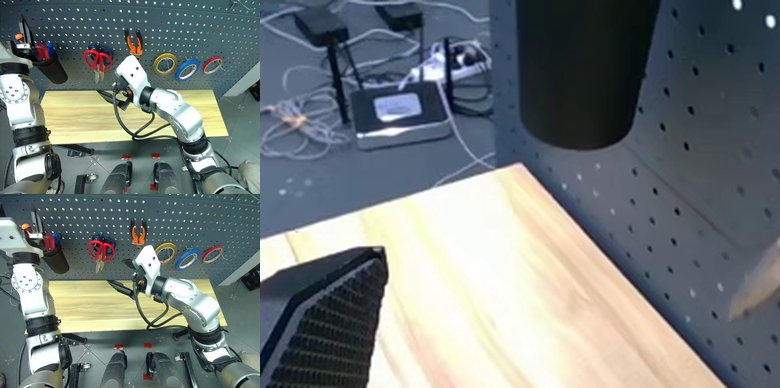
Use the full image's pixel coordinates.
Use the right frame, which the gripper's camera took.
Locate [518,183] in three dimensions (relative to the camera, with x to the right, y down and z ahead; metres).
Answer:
(-0.001, -0.009, 0.628)

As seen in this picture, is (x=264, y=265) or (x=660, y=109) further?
(x=264, y=265)

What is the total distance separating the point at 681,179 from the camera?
0.438m

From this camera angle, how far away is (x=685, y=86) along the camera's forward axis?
0.404 metres

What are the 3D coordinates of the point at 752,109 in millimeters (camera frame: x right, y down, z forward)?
(110, -40, 359)

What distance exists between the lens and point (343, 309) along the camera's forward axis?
0.296 feet

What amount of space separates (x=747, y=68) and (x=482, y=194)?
30.3cm

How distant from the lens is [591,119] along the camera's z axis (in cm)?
35.9

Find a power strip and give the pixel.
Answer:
(463, 63)

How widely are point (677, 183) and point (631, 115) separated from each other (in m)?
0.084

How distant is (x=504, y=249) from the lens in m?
0.563

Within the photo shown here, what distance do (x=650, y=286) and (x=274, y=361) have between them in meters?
0.453

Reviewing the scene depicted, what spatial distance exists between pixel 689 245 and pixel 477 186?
8.84 inches

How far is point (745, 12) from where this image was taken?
0.343 m

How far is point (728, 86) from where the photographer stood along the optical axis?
37.1 cm

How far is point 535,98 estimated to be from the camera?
1.188 feet
